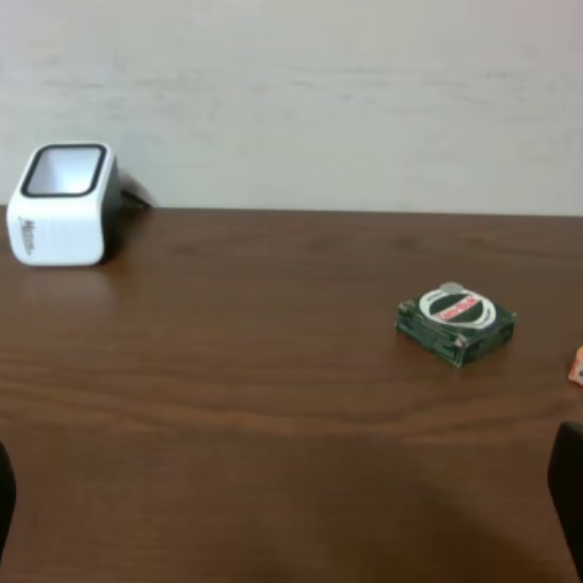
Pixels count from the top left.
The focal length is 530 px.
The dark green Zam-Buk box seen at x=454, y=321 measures 0.07 meters across.
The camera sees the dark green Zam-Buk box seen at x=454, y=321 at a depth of 0.38 meters.
